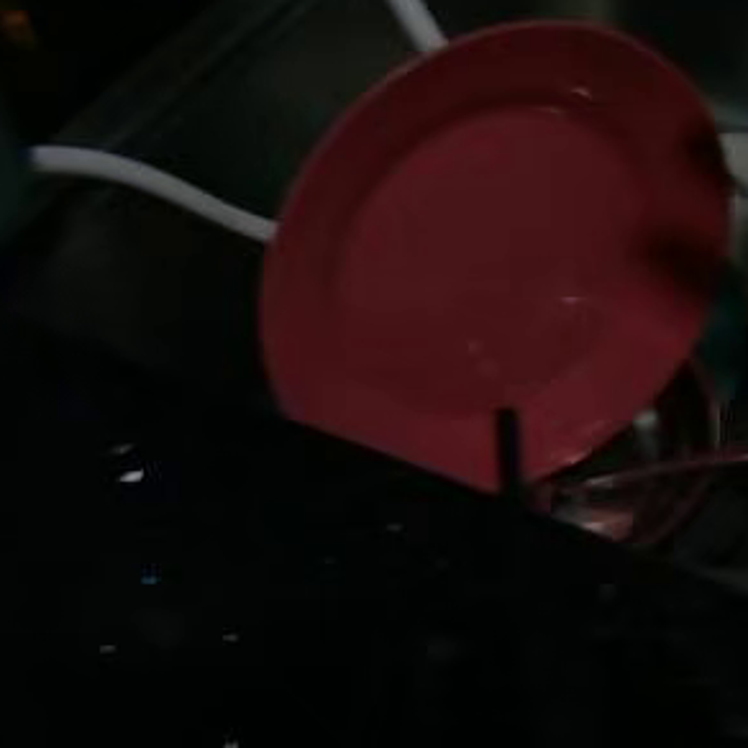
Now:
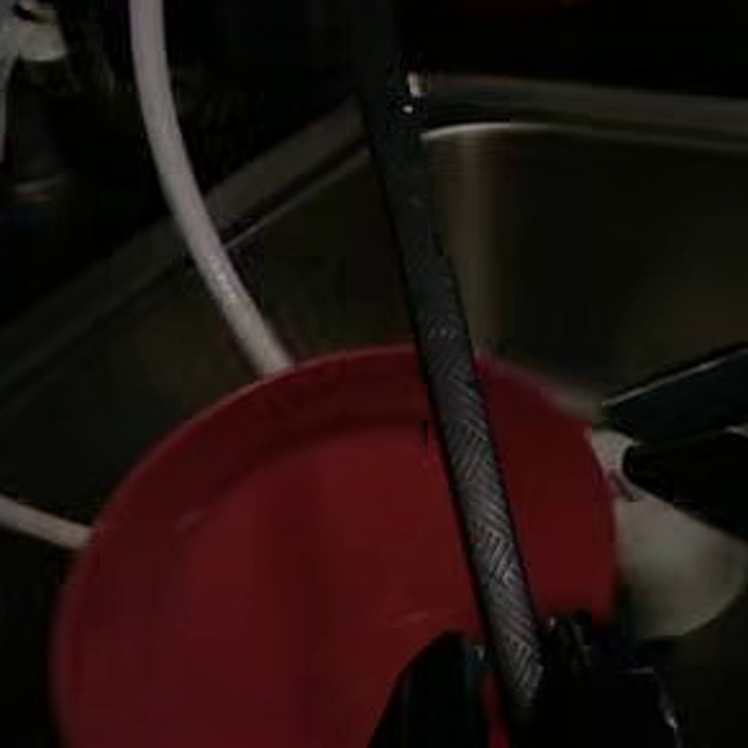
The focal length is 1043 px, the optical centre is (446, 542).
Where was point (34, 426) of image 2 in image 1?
[212, 123]
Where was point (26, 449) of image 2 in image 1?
[207, 144]
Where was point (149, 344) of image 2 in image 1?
[300, 47]
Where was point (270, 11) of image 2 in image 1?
out of view
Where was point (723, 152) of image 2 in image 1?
out of view
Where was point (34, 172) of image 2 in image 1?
out of view
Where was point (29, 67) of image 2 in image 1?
out of view
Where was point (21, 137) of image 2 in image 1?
out of view
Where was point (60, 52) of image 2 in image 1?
out of view
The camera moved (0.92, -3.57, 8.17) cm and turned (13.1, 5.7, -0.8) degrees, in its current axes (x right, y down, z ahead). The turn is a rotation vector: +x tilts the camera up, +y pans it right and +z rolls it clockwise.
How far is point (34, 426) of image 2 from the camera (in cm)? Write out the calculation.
In image 1: (212, 123)
Lens distortion: small
With the camera's turn undone = (212, 123) rotated by (-13.1, -5.7, 0.8) degrees = (122, 370)
Shift in x = 122 - 34 = 88 px
Pixels from centre = 122 - 446 = -324 px
Depth = (focal length * move right - pixels from centre * move ahead) / shift = (1043 * 0.92 - (-324) * 8.17) / 88 = (959.56 - (-2647.08)) / 88 = 3606.64 / 88 = 41.0 cm
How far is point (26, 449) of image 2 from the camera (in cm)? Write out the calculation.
In image 1: (207, 144)
Lens distortion: small
With the camera's turn undone = (207, 144) rotated by (-13.1, -5.7, 0.8) degrees = (116, 389)
Shift in x = 116 - 26 = 90 px
Pixels from centre = 116 - 446 = -330 px
Depth = (focal length * move right - pixels from centre * move ahead) / shift = (1043 * 0.92 - (-330) * 8.17) / 90 = (959.56 - (-2696.1)) / 90 = 3655.66 / 90 = 40.6 cm
